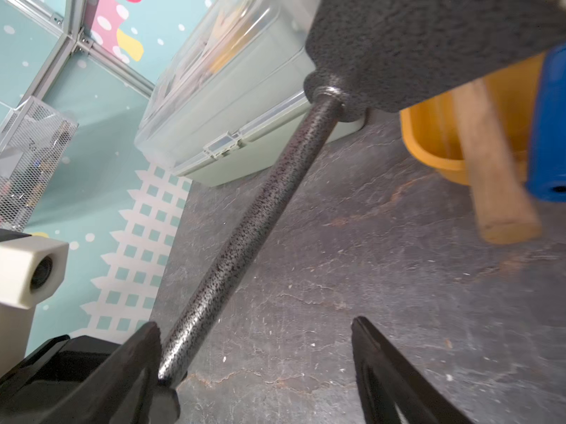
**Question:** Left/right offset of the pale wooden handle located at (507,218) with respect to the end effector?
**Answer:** Roughly 142 millimeters to the right for the pale wooden handle located at (507,218).

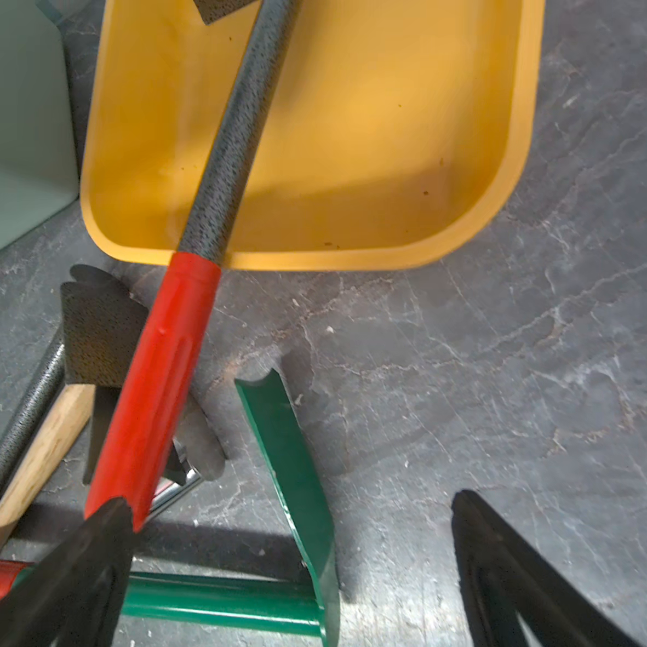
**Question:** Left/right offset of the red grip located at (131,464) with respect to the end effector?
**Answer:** Roughly 65 millimeters to the left for the red grip located at (131,464).

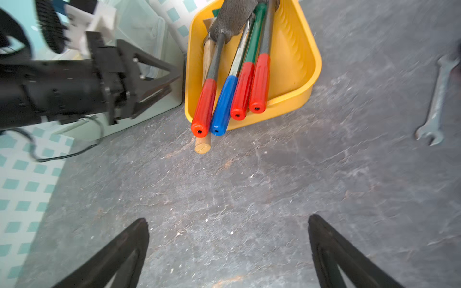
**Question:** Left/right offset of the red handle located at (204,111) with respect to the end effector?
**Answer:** Roughly 35 millimeters to the left for the red handle located at (204,111).

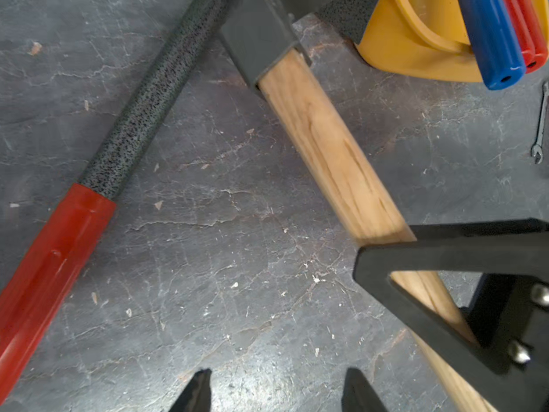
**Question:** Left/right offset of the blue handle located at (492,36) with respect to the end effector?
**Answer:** Roughly 170 millimeters to the right for the blue handle located at (492,36).

